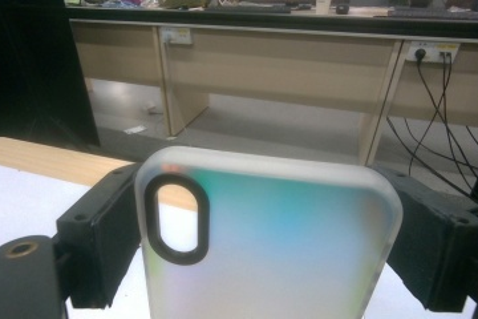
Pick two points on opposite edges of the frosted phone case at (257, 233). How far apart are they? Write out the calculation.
Actual size: about 7.0 cm
Endpoints: (142, 233), (396, 233)
Apparent size = 396 - 142 = 254 px
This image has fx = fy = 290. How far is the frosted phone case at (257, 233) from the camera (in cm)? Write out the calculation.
Depth = focal length * actual size / apparent size = 290 * 7.0 / 254 = 8.0 cm
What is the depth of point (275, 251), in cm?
8.3
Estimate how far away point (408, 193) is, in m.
0.08
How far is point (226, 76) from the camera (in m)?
1.58
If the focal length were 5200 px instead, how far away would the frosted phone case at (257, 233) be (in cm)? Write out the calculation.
Depth = focal length * actual size / apparent size = 5200 * 7.0 / 254 = 143.3 cm
